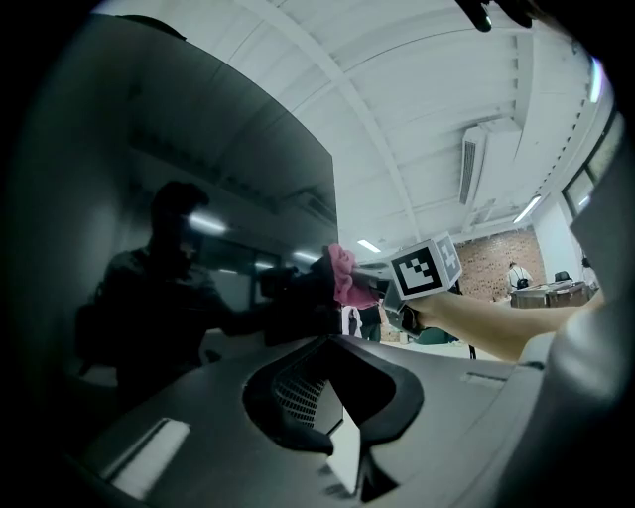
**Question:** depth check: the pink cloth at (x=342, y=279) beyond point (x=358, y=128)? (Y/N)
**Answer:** N

